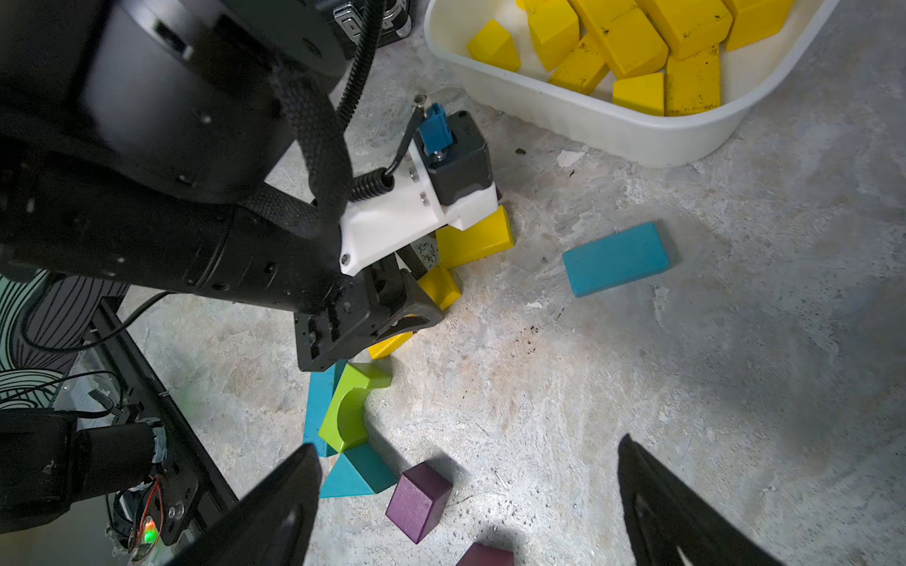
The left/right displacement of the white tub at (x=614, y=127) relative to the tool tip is 89 millimeters to the right.
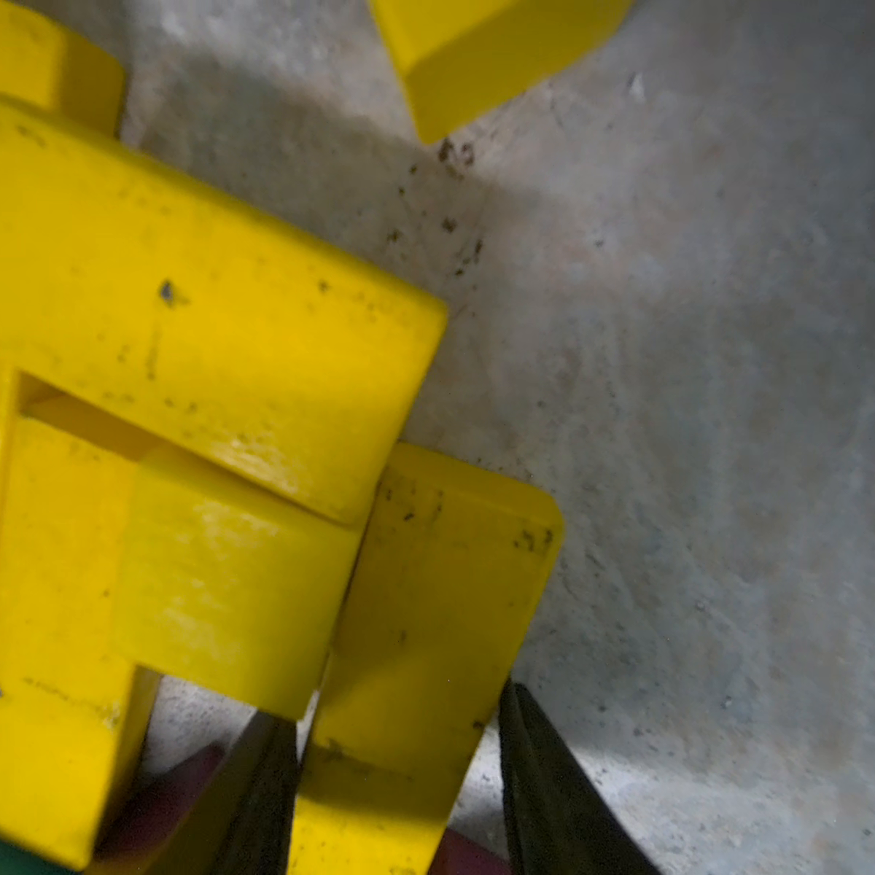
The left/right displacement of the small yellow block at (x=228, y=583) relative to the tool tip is 23 millimeters to the left.
